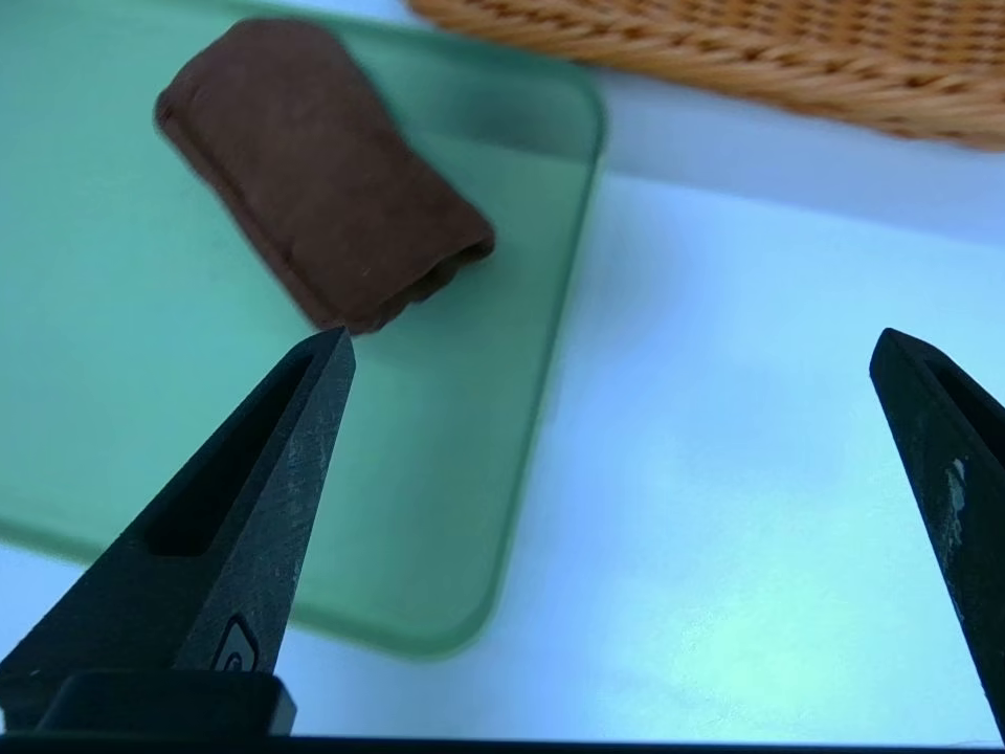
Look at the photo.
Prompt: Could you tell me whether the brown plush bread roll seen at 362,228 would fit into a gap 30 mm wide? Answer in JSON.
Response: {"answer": false}

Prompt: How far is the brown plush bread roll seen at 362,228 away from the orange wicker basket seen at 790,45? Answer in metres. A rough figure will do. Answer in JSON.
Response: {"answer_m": 0.16}

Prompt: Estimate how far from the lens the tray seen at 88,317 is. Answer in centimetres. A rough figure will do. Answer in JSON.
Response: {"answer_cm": 32}

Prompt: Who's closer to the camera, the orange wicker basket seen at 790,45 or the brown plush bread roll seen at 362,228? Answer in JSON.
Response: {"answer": "orange wicker basket"}

